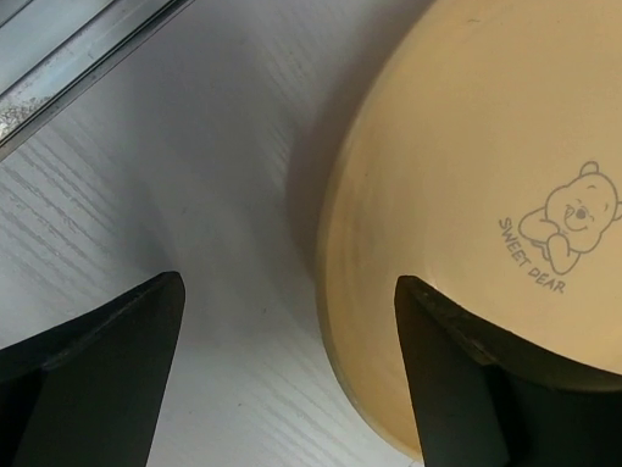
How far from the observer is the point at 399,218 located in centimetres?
15.7

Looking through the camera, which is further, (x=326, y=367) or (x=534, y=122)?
(x=326, y=367)

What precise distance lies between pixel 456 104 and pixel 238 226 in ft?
0.26

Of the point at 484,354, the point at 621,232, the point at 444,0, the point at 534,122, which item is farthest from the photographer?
the point at 621,232

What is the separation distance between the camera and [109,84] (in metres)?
0.13

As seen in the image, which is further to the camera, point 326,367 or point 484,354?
point 326,367

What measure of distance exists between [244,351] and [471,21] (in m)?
0.13

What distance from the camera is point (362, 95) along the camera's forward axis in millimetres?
144

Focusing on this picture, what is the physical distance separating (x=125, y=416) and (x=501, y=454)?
0.07m

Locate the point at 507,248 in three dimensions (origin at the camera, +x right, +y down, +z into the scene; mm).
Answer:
(71, 5, 172)

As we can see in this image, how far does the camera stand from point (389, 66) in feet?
0.45

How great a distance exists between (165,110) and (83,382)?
8.3 centimetres

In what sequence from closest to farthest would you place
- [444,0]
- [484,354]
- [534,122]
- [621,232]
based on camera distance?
[484,354] → [444,0] → [534,122] → [621,232]

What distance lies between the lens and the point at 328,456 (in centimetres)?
19.9

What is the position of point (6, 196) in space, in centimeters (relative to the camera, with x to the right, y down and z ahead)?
(-8.9, -1.1, 13.7)

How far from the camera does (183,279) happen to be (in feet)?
0.52

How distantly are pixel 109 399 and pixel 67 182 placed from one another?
74 mm

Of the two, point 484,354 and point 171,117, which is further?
point 171,117

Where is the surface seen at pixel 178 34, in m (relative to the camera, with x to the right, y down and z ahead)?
(-0.037, -0.056, 0.132)

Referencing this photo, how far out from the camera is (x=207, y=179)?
147 millimetres

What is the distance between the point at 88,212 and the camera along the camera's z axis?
0.14 metres

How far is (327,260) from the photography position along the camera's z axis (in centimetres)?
15.3

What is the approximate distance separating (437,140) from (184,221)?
8.4 centimetres
